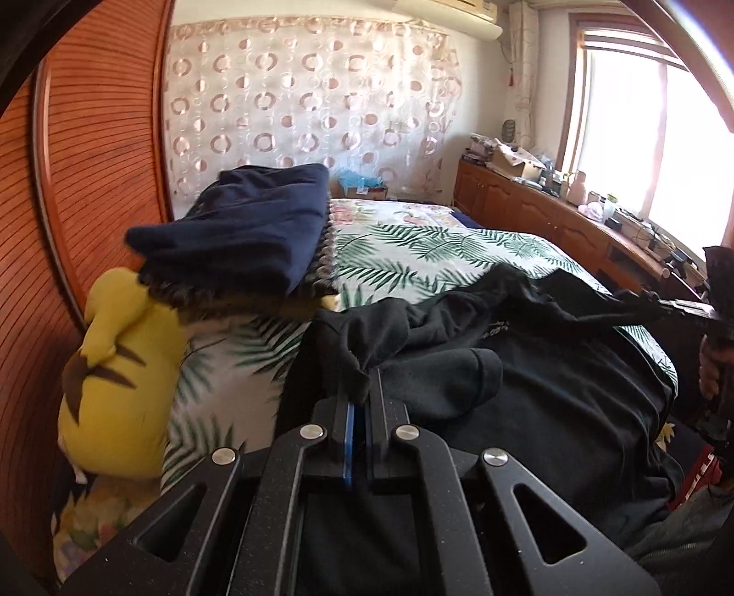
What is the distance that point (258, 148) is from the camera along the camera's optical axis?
1658mm

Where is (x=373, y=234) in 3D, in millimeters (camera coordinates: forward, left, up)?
(426, -22, 113)

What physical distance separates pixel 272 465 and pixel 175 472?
135 millimetres

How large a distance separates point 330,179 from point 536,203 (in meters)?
1.41

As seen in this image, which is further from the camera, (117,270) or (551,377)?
(117,270)

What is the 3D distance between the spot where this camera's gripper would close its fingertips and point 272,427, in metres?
0.09

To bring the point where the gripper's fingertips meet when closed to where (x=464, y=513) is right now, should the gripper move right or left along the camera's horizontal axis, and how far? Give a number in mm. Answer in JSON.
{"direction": "right", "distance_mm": 23}

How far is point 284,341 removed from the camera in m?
0.24

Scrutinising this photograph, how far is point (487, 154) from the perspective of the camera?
1.71 m

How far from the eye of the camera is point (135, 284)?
350mm

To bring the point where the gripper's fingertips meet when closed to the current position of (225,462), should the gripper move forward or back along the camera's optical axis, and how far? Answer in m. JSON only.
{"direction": "back", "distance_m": 0.067}

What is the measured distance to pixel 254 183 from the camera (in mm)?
326

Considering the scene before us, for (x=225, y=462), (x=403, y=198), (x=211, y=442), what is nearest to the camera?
(x=225, y=462)

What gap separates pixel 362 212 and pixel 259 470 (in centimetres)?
130.3

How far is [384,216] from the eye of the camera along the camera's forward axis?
4.118 feet

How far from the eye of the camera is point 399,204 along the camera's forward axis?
1.42 metres

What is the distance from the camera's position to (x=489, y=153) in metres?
1.69

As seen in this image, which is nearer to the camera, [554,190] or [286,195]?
[286,195]

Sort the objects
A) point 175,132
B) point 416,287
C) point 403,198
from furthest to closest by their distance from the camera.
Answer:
point 403,198 → point 175,132 → point 416,287

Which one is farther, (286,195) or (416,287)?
(416,287)

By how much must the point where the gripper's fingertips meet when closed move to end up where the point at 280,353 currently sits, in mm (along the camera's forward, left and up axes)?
(98, 65, -2)

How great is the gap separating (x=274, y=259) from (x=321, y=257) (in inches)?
2.30

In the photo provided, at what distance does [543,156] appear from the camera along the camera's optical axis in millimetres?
1526

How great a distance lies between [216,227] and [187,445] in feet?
0.55

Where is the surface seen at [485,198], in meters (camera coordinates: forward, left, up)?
(1.814, -0.916, 0.804)

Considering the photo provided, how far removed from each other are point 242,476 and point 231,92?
213.0cm

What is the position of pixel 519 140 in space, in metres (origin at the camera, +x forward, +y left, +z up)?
(1.647, -1.237, 1.292)
